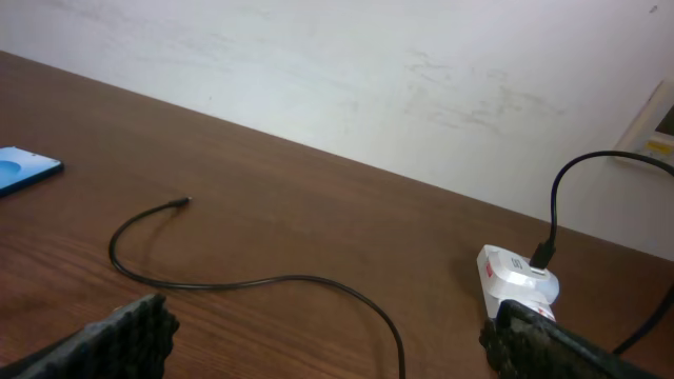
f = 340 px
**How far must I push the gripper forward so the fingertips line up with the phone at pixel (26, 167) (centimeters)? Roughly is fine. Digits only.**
28

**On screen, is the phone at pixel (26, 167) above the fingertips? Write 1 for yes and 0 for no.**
1

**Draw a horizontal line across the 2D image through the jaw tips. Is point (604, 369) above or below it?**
below

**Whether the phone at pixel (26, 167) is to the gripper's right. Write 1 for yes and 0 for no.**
0

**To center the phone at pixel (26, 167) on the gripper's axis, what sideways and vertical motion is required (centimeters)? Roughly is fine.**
left 34 / down 6

